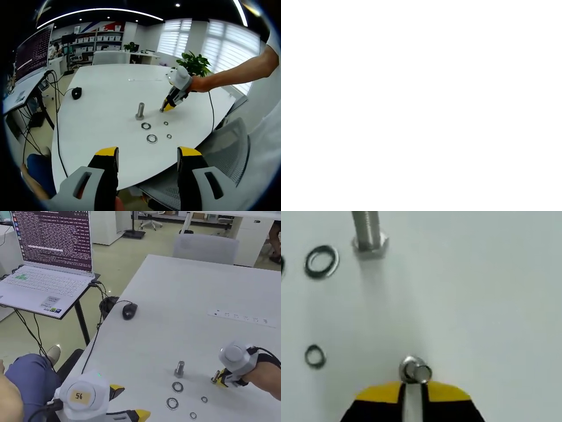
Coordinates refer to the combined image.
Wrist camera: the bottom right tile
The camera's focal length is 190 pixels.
[request] Measure how far the spot at (314,241) and the spot at (340,351) are from each other. Answer in cm. No need to be exact.
[reply] The real-world distance between the spot at (314,241) and the spot at (340,351) is approximately 11 centimeters.
[request] Depth reading at the spot at (314,241) in cm? No need to be exact.
[reply] The range from the camera to the spot at (314,241) is 16 centimeters.
[request] In this picture, how far from the camera is the spot at (504,310) in cm? No need to be exact.
[reply] Looking through the camera, the spot at (504,310) is about 16 centimeters away.
[request] What distance separates the spot at (411,327) from the spot at (286,408) in cm? No need to be exact.
[reply] The spot at (411,327) and the spot at (286,408) sit about 13 centimeters from each other.
